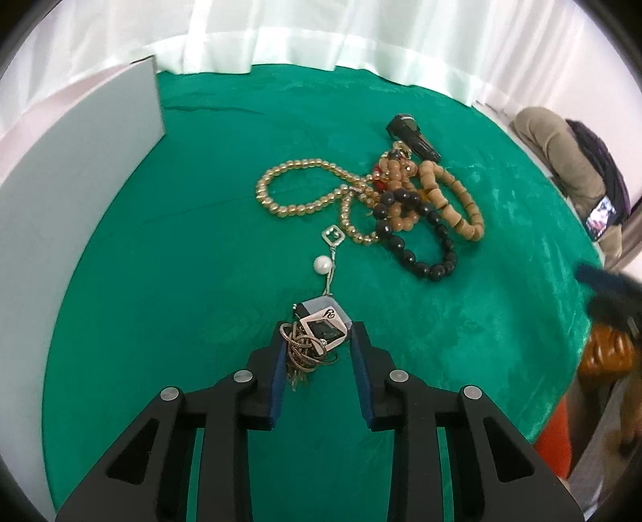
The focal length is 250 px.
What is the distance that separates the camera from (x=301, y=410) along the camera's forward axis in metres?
0.111

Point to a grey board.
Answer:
(80, 180)

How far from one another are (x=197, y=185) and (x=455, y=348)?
228 mm

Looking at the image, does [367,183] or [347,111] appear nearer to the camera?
[367,183]

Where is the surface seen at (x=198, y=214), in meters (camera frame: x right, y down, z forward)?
(-0.087, -0.038, 0.163)

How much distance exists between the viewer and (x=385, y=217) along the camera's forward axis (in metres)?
0.171

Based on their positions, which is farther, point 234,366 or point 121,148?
point 121,148

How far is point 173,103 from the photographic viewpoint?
0.250 meters

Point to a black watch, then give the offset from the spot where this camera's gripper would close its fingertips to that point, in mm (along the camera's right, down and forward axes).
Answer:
(413, 136), offset (106, -179, 102)

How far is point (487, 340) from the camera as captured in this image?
0.479ft

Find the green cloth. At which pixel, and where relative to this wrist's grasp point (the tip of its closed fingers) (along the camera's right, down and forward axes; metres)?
(180, 321), offset (-0.079, -0.003, -0.007)

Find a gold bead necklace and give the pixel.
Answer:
(297, 188)

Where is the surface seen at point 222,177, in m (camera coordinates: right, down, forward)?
(-0.080, -0.073, 0.185)

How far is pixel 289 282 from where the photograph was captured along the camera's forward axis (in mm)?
148

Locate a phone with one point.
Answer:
(601, 212)

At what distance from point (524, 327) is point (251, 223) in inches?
9.50

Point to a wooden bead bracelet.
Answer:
(458, 200)

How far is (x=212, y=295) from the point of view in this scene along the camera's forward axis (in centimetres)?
13.6

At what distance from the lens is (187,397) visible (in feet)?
0.230

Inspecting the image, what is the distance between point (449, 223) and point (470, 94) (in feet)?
1.857

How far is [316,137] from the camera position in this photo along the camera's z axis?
0.235m

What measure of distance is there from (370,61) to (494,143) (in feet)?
1.085

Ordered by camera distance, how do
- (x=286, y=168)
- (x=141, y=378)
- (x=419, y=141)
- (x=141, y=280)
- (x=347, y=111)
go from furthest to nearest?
1. (x=347, y=111)
2. (x=419, y=141)
3. (x=286, y=168)
4. (x=141, y=280)
5. (x=141, y=378)
